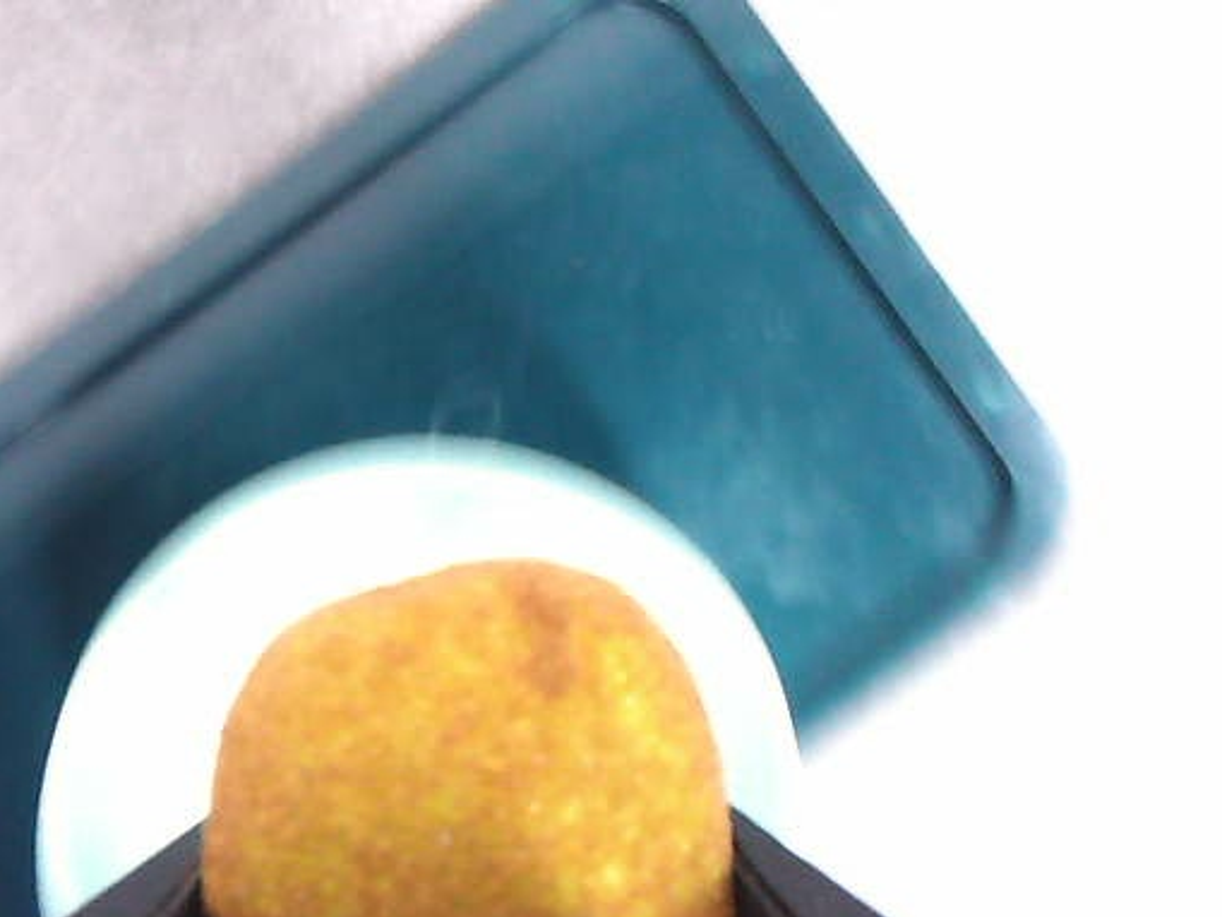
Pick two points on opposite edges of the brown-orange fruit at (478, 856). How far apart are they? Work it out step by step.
Physical size ~ 5.1 cm
Edges: (205, 856), (731, 856)
Apparent size = 731 - 205 = 526 px
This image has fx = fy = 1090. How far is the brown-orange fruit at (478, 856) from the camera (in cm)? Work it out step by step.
Distance from the camera = focal length * physical size / apparent size = 1090 * 5.1 / 526 = 10.6 cm
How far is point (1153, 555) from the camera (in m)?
0.247
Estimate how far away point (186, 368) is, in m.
0.231
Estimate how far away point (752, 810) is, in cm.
23.9
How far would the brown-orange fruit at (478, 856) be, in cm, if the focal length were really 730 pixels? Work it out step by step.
Distance from the camera = focal length * physical size / apparent size = 730 * 5.1 / 526 = 7.1 cm
